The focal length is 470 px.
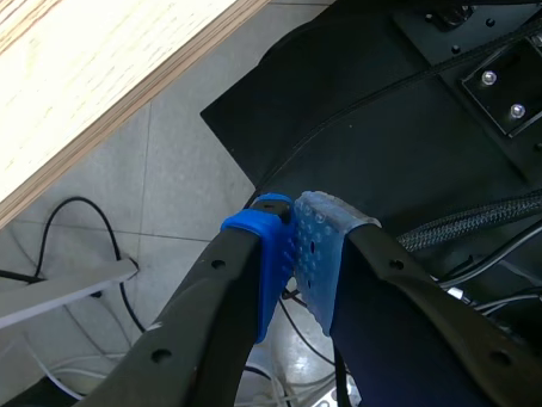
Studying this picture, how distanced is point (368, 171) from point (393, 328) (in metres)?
0.28

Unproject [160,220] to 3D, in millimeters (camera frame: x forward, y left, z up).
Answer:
(1005, 238, -36)

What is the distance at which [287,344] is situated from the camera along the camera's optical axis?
38.41 inches

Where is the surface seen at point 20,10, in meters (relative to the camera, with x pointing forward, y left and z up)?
(0.149, 0.082, 0.064)

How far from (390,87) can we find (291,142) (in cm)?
8.4

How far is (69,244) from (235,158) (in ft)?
2.59

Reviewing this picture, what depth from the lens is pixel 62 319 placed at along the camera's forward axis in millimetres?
1052

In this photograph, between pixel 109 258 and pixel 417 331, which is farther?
pixel 109 258

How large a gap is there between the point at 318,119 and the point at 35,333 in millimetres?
981

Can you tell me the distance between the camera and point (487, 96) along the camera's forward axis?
1.090 ft

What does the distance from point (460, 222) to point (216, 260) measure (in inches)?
10.68

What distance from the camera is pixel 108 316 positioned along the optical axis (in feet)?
3.40

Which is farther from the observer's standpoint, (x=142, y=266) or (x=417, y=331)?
(x=142, y=266)

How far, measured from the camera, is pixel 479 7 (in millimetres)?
334

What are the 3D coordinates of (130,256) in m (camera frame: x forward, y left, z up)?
(1.018, 0.307, -0.115)

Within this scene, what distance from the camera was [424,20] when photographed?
13.45 inches

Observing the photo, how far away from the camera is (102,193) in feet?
3.35

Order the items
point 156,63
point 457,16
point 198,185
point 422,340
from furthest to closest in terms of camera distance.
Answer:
point 198,185
point 457,16
point 156,63
point 422,340

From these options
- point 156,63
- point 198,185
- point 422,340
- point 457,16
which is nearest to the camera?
point 422,340

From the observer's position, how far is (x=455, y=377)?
0.207ft

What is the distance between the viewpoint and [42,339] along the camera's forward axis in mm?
1063

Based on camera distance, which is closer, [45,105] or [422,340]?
[422,340]

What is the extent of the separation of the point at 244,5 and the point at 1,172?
0.10 metres
